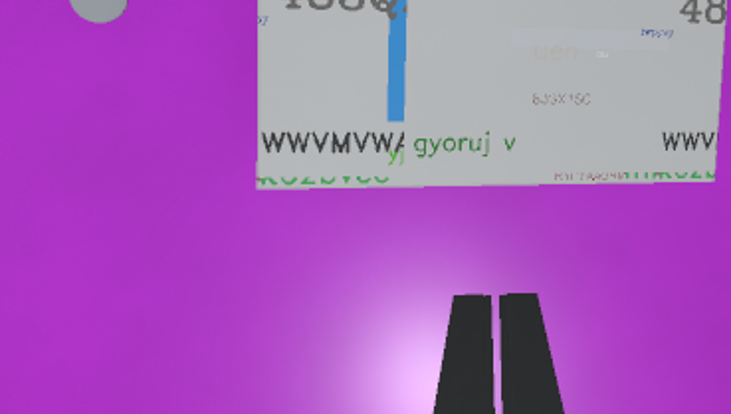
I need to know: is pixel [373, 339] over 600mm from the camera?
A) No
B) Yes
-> A)
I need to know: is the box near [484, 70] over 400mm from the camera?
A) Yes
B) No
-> B)
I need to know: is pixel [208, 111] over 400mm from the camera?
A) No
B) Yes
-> A)
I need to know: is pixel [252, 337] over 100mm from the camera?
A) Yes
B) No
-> A)
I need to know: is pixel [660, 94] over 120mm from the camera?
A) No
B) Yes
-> B)
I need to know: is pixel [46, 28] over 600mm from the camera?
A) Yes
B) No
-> B)
